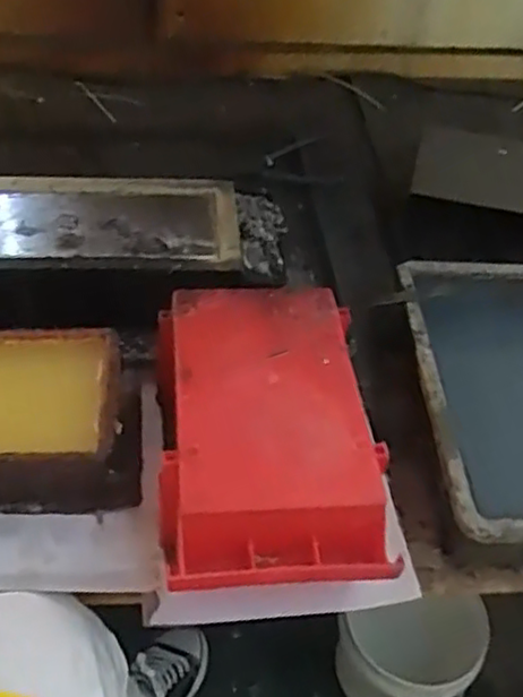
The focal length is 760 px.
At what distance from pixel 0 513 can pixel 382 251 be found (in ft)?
1.65

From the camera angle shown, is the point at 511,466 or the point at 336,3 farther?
the point at 336,3

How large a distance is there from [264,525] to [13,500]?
222mm

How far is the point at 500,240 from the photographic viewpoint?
83.4 cm

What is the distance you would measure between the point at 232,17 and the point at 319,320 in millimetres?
704

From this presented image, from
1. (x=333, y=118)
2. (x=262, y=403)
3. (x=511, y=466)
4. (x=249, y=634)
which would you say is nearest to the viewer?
(x=262, y=403)

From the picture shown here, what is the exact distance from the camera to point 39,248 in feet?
2.32

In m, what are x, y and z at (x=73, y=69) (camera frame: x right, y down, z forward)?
(-0.296, -0.439, 1.164)

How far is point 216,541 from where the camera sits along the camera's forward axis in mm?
503

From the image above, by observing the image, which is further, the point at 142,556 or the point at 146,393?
the point at 146,393

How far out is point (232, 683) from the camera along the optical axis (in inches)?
51.87

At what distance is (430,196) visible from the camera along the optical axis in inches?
33.38

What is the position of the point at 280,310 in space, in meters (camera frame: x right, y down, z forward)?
(0.015, -0.032, 0.619)

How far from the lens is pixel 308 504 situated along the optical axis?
1.623ft

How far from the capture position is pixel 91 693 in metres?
0.50

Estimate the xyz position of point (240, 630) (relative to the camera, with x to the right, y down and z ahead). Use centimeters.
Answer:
(-3.7, 49.4, 136.0)

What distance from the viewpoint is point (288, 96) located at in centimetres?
111.1

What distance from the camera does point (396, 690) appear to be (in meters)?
1.17

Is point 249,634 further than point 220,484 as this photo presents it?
Yes

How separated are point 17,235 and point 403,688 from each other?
2.903 ft

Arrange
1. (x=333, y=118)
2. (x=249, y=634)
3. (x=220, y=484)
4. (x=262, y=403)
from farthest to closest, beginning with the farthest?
(x=249, y=634) → (x=333, y=118) → (x=262, y=403) → (x=220, y=484)

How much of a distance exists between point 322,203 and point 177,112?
0.916ft

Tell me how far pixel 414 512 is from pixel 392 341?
178 millimetres
